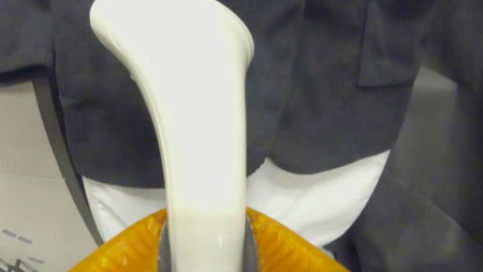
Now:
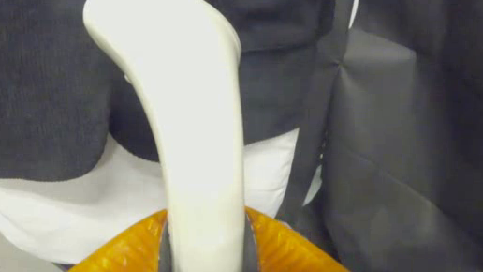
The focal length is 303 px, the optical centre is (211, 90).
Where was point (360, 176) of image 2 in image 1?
[394, 195]
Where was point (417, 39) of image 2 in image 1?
[460, 72]
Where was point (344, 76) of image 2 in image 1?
hidden
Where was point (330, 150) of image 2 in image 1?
hidden
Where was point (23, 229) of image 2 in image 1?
hidden
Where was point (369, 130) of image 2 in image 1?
[408, 153]
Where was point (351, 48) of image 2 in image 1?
hidden
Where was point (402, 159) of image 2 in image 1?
[435, 181]
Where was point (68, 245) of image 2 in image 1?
hidden
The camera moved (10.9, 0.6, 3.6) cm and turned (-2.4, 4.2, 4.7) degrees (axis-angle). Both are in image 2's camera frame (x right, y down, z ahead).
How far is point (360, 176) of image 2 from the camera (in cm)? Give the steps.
Same point in image 1: (394, 195)
Lens distortion: too large to triangulate
Depth by eye ≈ 84.6 cm
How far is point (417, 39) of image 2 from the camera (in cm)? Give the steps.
Same point in image 1: (460, 72)
Lens distortion: too large to triangulate
Depth by eye ≈ 60.4 cm
